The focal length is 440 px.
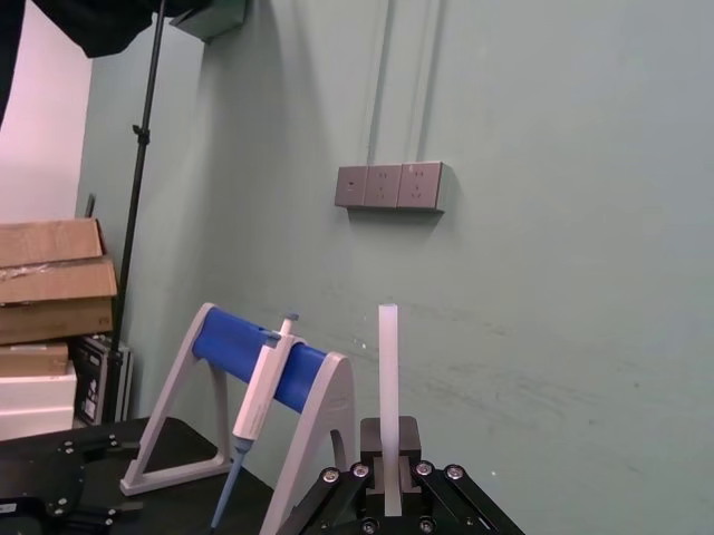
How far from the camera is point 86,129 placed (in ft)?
7.312

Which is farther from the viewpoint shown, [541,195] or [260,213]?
[260,213]

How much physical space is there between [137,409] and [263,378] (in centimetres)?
139.1

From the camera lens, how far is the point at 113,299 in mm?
1738

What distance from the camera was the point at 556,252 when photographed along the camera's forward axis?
0.677 metres

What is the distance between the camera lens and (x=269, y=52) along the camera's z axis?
1203 mm

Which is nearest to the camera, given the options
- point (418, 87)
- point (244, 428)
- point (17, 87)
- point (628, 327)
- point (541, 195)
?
point (244, 428)

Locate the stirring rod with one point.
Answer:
[387,369]

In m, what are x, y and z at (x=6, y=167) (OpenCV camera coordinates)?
(-1.681, -0.506, 2.060)

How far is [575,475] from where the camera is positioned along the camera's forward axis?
0.638m

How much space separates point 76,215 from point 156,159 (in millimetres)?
980

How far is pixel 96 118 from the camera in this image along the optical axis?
7.009 feet

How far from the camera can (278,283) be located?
1111mm

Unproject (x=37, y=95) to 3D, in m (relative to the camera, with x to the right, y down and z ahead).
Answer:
(-1.553, -0.861, 2.086)

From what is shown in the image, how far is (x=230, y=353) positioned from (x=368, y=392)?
396 millimetres

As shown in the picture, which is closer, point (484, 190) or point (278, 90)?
point (484, 190)

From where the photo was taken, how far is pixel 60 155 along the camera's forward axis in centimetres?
219.3

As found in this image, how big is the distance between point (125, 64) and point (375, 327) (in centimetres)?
182.3
